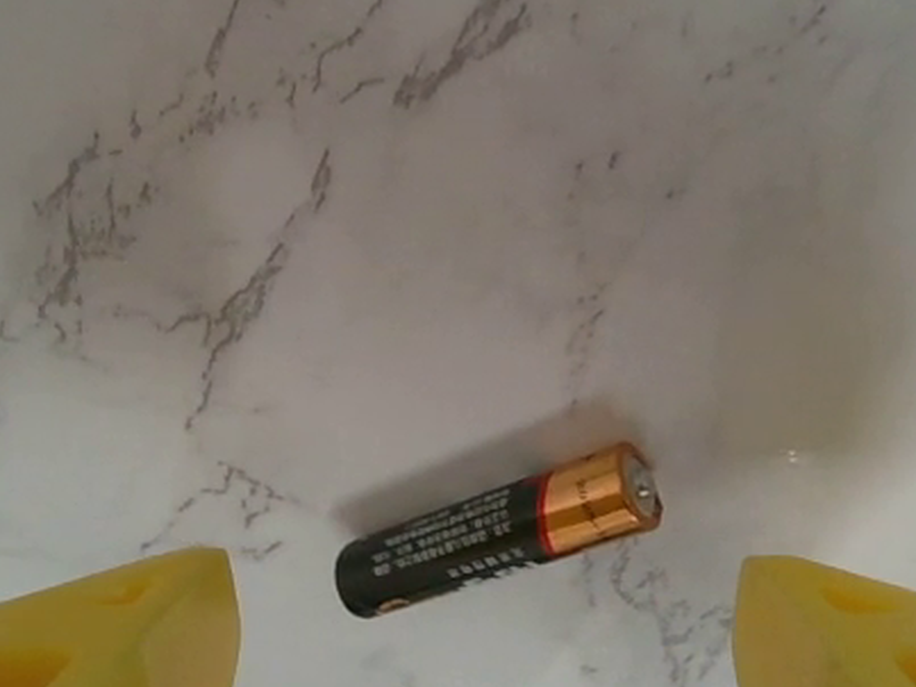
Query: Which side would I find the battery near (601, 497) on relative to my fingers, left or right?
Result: right
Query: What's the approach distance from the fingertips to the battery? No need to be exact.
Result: 9 mm
